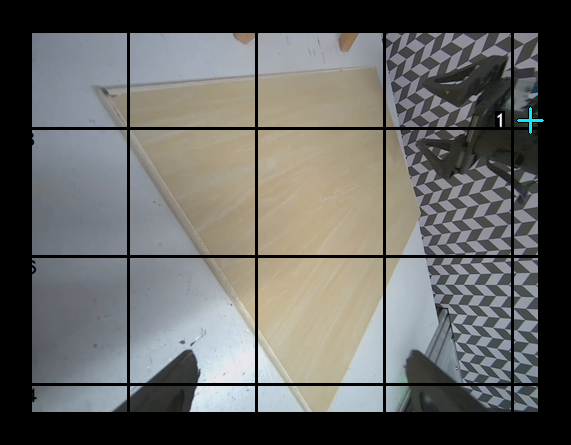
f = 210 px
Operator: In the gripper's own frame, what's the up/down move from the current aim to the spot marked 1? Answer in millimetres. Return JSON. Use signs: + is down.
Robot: {"down_mm": -86}
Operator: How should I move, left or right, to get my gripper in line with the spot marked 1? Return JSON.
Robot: {"result": "right"}
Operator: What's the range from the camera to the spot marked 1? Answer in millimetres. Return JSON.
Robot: {"result_mm": 247}
